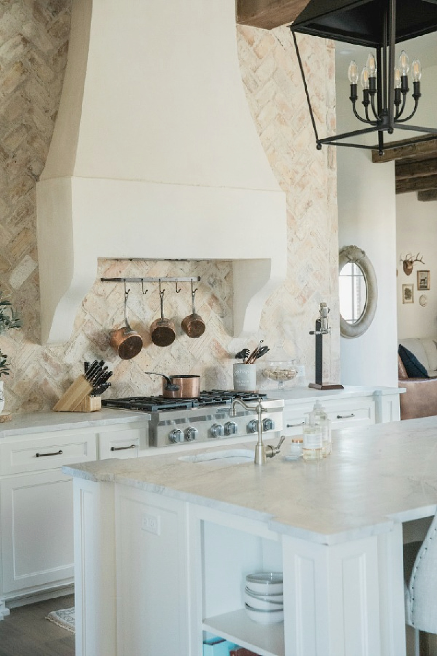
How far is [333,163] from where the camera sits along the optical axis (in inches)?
258

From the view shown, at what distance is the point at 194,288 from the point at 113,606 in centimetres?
313

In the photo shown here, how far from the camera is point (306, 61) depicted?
633 cm

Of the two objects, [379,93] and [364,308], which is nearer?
[379,93]

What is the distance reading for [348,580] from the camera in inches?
81.9

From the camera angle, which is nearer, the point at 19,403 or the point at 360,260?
the point at 19,403

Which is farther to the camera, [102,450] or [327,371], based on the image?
[327,371]

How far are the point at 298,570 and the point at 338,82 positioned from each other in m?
7.74

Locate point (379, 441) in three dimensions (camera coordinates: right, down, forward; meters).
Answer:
(0.70, 0.49, 3.51)

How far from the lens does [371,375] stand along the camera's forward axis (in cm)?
937

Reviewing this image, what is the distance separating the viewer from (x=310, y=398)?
557 centimetres

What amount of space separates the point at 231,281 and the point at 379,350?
13.3 feet

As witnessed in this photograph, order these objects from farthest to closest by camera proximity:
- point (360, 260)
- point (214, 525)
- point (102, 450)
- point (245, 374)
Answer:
point (360, 260)
point (245, 374)
point (102, 450)
point (214, 525)

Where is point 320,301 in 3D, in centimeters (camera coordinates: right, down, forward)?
(82, -21, 648)

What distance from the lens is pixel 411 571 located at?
8.36 feet

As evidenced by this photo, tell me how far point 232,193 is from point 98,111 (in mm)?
1041

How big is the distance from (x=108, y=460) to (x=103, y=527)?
0.35 metres

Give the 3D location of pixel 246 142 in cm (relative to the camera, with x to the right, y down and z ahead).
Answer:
(18, -123, 539)

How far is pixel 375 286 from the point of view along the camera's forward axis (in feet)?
31.6

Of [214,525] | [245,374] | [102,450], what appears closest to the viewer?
[214,525]

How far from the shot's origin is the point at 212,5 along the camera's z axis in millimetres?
5250

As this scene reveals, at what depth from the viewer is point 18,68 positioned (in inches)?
193

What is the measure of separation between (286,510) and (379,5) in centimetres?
175
